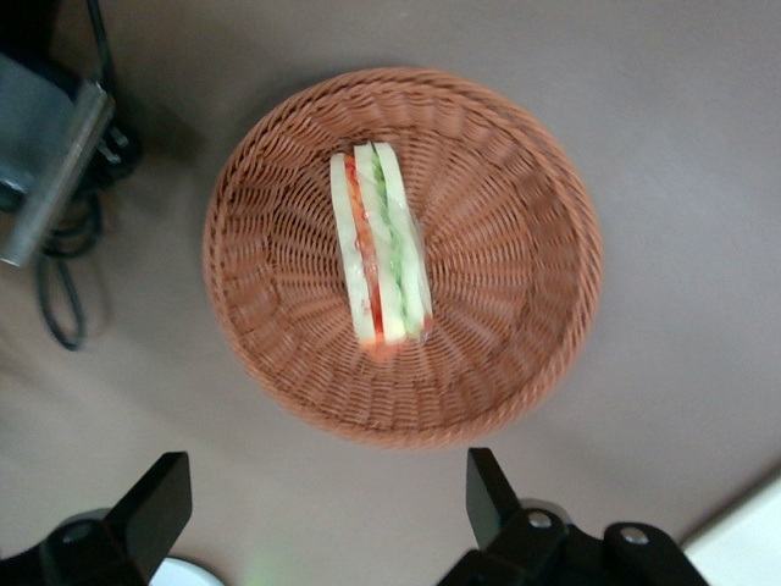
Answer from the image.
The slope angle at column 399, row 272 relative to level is 46 deg.
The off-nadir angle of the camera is 22 deg.
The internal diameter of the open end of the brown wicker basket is 273 millimetres.
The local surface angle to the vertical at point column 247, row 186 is 28 deg.
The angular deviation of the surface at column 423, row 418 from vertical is 33 deg.
